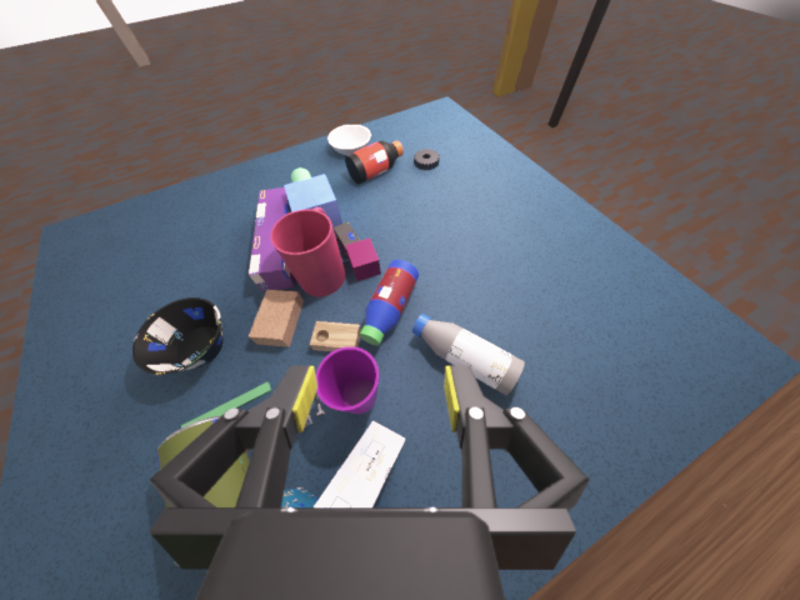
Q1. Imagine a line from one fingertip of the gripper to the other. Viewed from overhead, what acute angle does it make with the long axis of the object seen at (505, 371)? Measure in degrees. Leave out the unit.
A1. 33

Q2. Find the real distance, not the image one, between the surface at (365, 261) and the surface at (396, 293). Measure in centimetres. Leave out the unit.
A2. 7.9

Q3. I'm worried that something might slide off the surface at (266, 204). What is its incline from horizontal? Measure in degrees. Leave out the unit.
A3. 0

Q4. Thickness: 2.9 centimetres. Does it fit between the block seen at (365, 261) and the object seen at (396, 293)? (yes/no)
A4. No

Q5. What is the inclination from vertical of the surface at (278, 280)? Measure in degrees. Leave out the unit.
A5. 0

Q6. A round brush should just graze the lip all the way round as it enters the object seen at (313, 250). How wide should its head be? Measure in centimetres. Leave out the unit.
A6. 7.6

